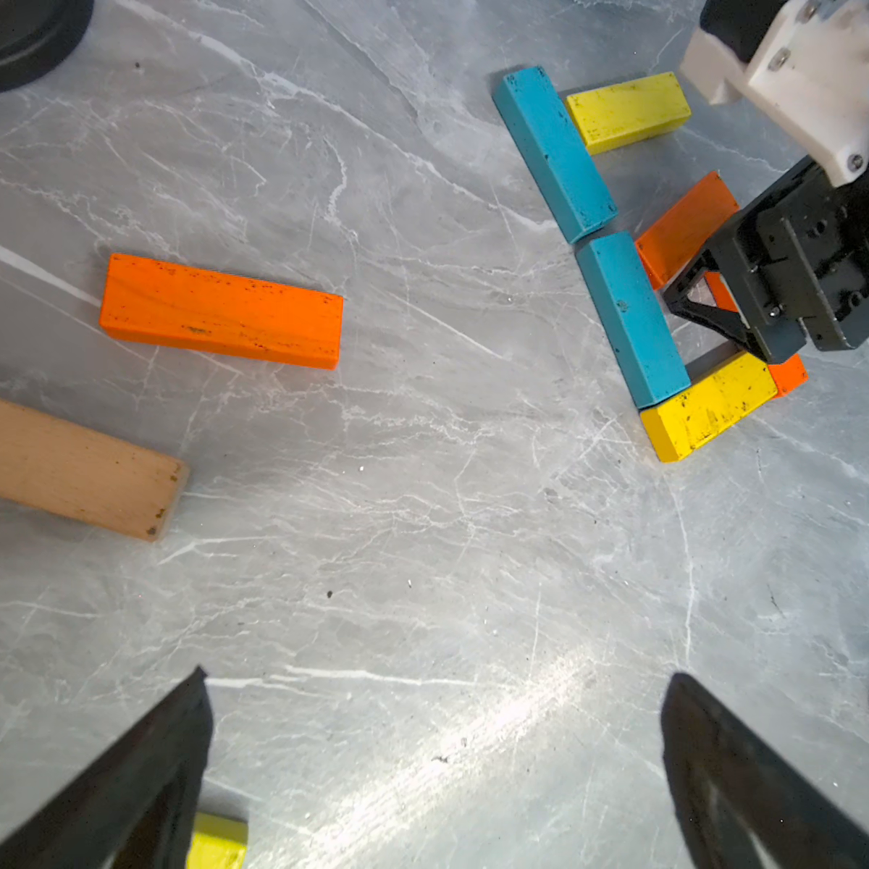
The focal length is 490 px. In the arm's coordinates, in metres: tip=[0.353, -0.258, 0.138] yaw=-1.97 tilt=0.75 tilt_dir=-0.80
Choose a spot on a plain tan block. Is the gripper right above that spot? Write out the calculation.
Plain tan block: at (28, 456)
Where the gripper would land: (346, 613)
Gap right in the image ≈ -0.113 m
Gap up in the image ≈ 0.054 m
Image right, in the arm's axes = (cos(yaw), sin(yaw)) = (cos(-1.97), sin(-1.97)) = (-0.389, -0.921)
Image up, in the arm's axes = (-sin(yaw), cos(yaw)) = (0.921, -0.389)
Move = gap right · image right + gap up · image up = -0.113 · (-0.389, -0.921) + 0.054 · (0.921, -0.389) = (0.094, 0.083) m
Target = tip + move = (0.353, -0.258) + (0.094, 0.083) = (0.447, -0.175) m
Length of the move = √(0.094² + 0.083²) = 0.125 m
Lined up (within 0.02 m)? 0.125 ≥ 0.02, so no
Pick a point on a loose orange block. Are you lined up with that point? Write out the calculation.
Loose orange block: at (220, 311)
Where the gripper would land: (346, 613)
Gap right in the image ≈ -0.057 m
Gap up in the image ≈ 0.112 m
Image right, in the arm's axes = (cos(yaw), sin(yaw)) = (cos(-1.97), sin(-1.97)) = (-0.389, -0.921)
Image up, in the arm's axes = (-sin(yaw), cos(yaw)) = (0.921, -0.389)
Move = gap right · image right + gap up · image up = -0.057 · (-0.389, -0.921) + 0.112 · (0.921, -0.389) = (0.125, 0.009) m
Target = tip + move = (0.353, -0.258) + (0.125, 0.009) = (0.478, -0.249) m
Length of the move = √(0.125² + 0.009²) = 0.125 m
Lined up (within 0.02 m)? 0.125 ≥ 0.02, so no
